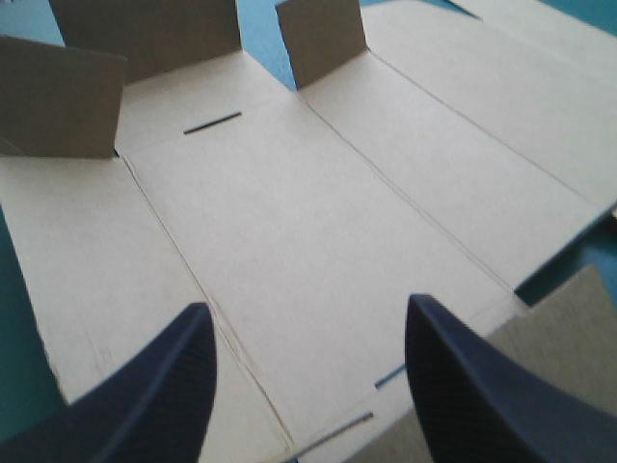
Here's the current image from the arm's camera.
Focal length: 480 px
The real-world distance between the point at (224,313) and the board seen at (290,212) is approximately 9.8 cm.
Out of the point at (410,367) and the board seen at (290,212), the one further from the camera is the board seen at (290,212).
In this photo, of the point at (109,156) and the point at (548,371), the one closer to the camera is the point at (548,371).
